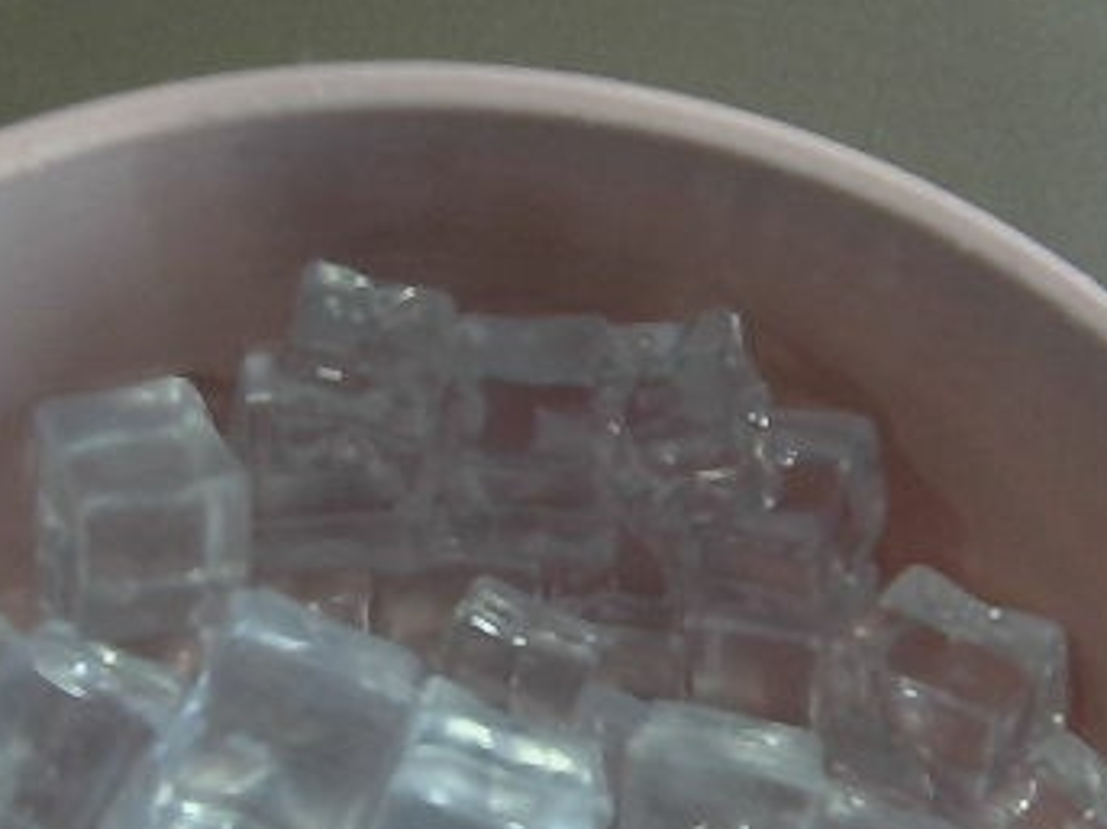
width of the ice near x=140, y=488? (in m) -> 0.025m, roughly.
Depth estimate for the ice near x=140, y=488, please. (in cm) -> Roughly 17.4cm from the viewpoint.
